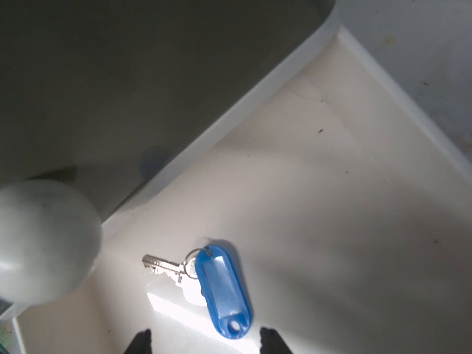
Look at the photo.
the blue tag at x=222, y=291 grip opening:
0.8 inches.
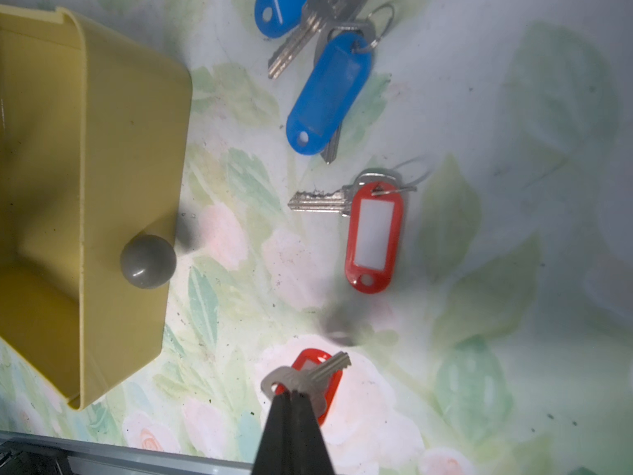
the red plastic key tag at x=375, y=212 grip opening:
0.9 inches.
